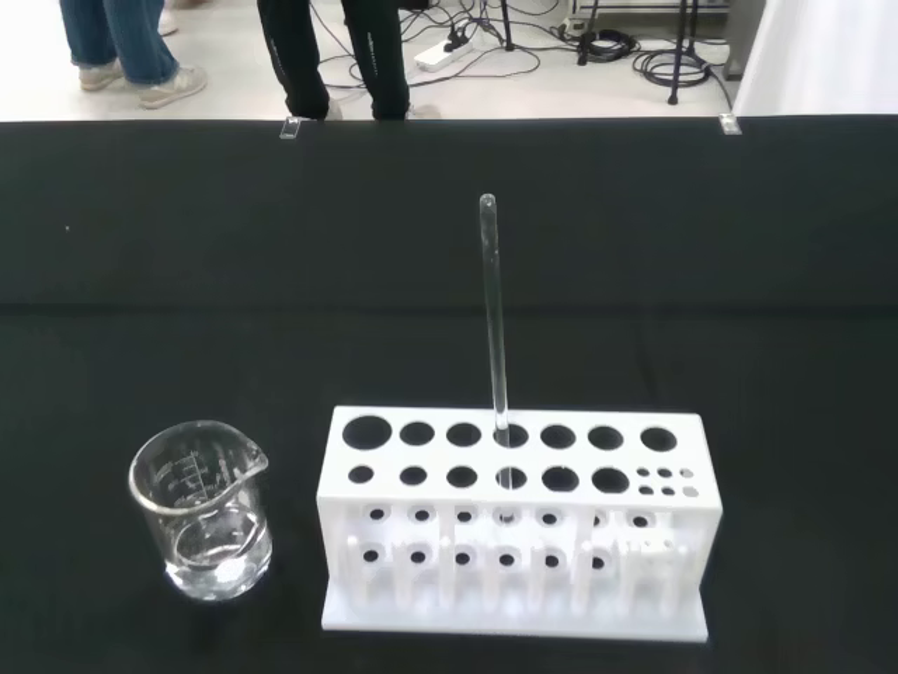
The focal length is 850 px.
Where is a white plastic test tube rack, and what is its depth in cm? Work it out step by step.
Pixel: (612, 499)
Edge pixels: (319, 515), (716, 528)
Apparent span = sqrt((716 - 319)^2 + (528 - 515)^2) = 397 px
Actual span: about 22.5 cm
Distance = focal length * actual span / apparent span = 850 * 22.5 / 397 = 48.2 cm
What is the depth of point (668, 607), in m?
0.52
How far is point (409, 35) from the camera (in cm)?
299.2
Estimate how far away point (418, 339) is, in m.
0.72
